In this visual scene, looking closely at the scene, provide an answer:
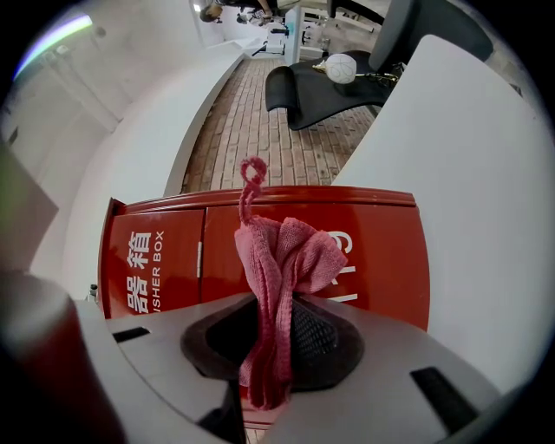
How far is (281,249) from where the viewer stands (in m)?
0.101

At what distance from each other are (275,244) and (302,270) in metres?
0.030

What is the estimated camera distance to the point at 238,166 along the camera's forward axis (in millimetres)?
623

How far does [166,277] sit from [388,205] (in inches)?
11.06

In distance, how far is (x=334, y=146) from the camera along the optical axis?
66.6cm

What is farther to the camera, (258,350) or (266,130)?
(266,130)

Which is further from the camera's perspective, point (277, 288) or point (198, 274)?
point (198, 274)

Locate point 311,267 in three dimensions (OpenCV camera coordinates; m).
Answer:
(0.030, 0.031, 0.101)

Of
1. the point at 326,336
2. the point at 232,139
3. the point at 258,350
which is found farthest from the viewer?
the point at 232,139

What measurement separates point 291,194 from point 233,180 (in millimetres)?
549

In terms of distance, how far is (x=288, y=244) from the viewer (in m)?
0.102

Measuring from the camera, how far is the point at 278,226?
10.3 cm

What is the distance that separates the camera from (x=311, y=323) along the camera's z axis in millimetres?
68

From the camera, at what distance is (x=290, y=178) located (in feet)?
1.982

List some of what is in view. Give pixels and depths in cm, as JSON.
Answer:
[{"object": "pink cloth", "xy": [277, 261], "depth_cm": 10.0}]

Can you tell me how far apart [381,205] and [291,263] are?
0.458ft

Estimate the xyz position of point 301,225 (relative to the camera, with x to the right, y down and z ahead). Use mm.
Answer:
(21, -3, 102)

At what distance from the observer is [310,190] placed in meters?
0.140
